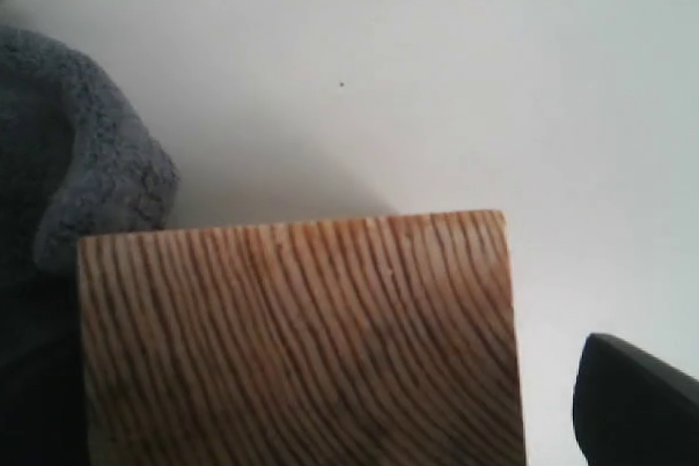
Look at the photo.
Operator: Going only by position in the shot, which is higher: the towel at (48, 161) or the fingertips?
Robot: The towel at (48, 161)
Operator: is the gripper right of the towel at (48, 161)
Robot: Yes
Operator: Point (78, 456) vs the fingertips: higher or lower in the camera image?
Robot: Lower
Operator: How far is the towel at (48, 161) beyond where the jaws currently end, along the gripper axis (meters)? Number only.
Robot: 0.047
